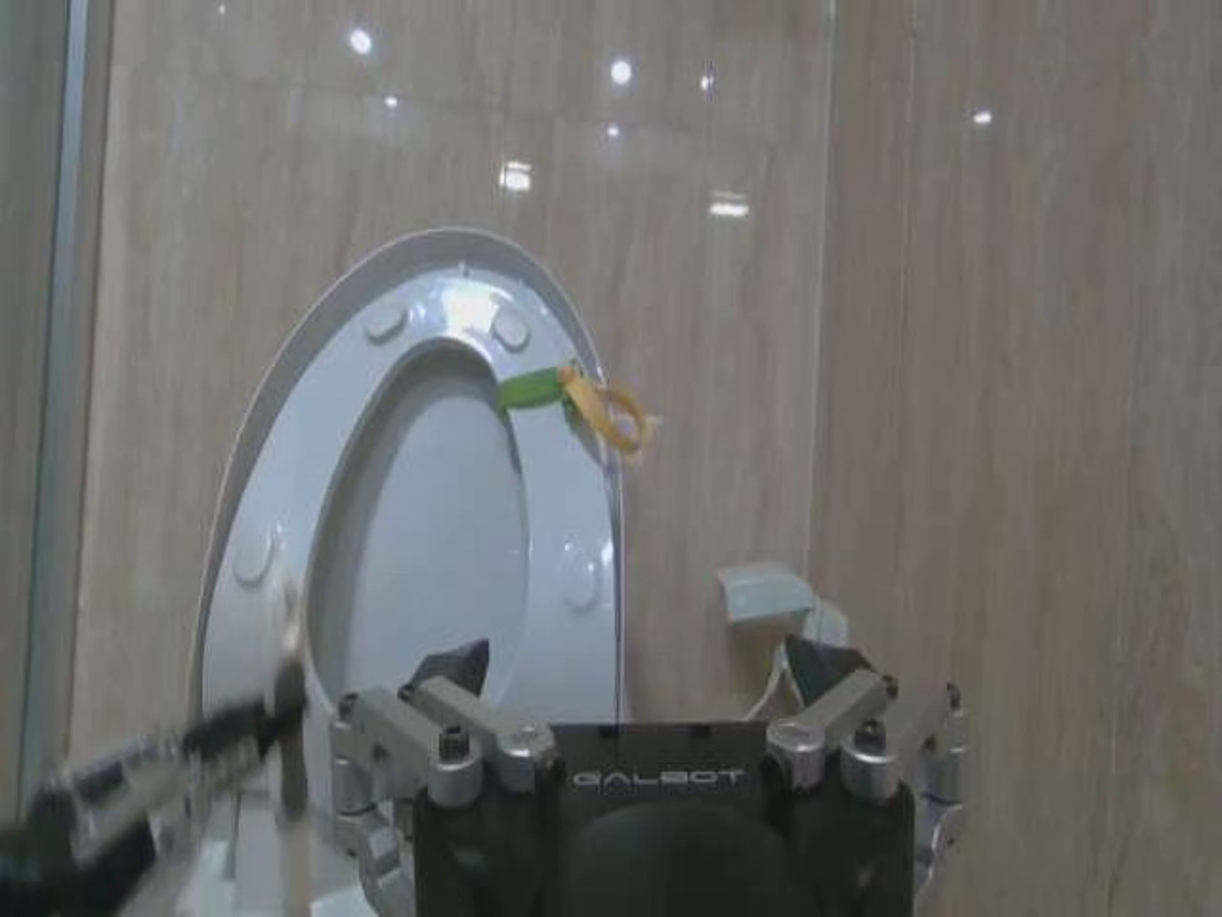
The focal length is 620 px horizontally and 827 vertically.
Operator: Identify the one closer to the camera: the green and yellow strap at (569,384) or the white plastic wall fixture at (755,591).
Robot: green and yellow strap
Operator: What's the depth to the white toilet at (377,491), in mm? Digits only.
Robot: 631
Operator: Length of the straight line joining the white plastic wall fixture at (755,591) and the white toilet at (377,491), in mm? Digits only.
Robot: 480
